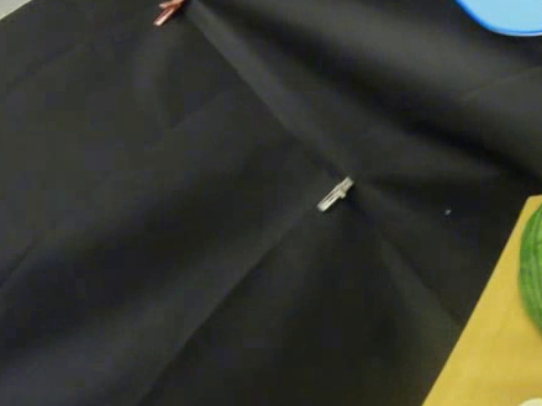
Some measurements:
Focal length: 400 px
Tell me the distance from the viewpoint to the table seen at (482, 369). 51.4 cm
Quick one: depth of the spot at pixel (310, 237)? 102.7 cm
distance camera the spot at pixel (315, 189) 106.7 cm
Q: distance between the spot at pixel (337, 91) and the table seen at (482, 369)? 76.8 cm
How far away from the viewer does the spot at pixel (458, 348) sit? 59.6 cm
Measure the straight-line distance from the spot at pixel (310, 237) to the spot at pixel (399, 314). 35.5 cm
